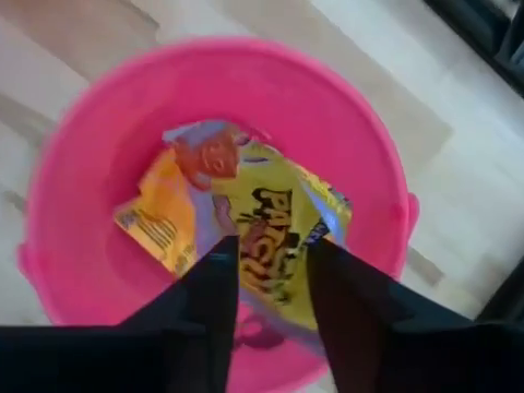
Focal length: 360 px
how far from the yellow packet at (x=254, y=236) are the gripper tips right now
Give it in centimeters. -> 1.0 cm.
